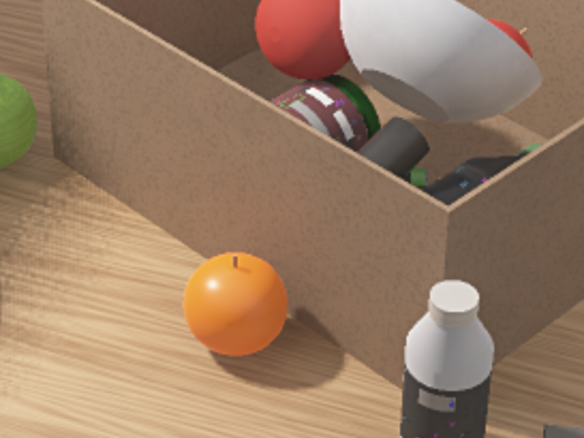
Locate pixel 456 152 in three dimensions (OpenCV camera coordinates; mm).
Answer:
(131, -53, 1483)

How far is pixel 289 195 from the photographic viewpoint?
4.156 feet

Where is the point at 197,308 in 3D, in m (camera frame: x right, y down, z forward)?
(-0.064, 0.061, 1.264)

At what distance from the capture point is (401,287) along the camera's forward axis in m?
1.222

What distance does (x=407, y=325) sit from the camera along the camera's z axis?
4.055ft

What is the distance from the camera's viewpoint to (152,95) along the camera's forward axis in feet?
4.376

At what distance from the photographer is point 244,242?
1332 millimetres

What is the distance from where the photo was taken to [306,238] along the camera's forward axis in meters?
1.275

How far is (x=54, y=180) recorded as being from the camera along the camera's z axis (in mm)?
1453

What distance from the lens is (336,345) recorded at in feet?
4.285

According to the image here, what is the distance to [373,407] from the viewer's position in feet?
4.134
